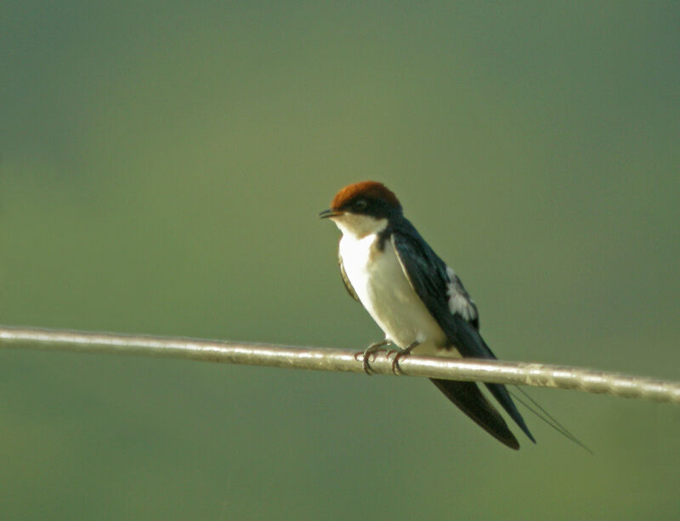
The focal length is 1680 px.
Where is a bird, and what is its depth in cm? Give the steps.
Position in the image: (413, 298)
Edge pixels: (342, 189), (515, 449)
Size in pixels = √((515 - 342)² + (449 - 189)²) = 312 px
True size ≈ 12.3 cm
Distance from the camera = focal length · true size / size in pixels = 1680 · 12.3 / 312 = 66.2 cm
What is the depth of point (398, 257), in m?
0.656
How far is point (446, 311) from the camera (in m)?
0.654
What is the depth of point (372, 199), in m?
0.671
